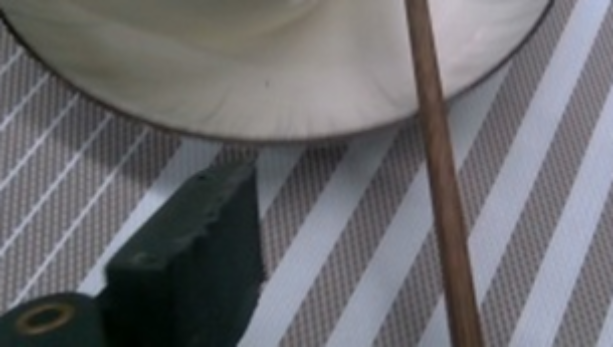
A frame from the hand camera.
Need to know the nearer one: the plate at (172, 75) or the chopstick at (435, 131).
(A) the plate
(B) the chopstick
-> B
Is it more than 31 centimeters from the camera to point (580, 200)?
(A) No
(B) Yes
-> A
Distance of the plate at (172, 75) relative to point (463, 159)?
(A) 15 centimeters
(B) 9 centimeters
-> B
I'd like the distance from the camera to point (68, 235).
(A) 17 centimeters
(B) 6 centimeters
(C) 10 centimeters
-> A
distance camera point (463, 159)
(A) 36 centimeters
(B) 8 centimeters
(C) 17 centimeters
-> C
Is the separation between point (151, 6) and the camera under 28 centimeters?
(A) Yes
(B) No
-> A
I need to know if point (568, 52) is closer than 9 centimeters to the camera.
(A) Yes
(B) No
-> B
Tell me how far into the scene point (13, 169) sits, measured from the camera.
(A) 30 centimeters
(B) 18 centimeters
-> B
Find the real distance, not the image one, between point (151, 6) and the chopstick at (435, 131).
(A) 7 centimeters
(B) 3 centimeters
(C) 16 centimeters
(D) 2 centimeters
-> A
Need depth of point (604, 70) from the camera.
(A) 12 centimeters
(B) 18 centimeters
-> B
